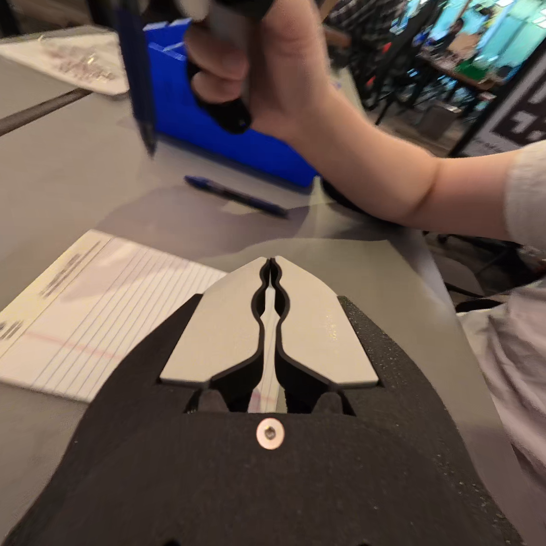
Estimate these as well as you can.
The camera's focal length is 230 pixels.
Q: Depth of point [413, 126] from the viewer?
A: 364.8 centimetres
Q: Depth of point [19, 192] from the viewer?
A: 22.0 centimetres
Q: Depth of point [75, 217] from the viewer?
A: 22.1 centimetres
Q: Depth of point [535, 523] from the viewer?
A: 17.9 centimetres
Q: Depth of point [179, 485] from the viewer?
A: 4.2 centimetres
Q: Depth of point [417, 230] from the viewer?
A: 39.6 centimetres
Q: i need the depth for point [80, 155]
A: 27.3 centimetres
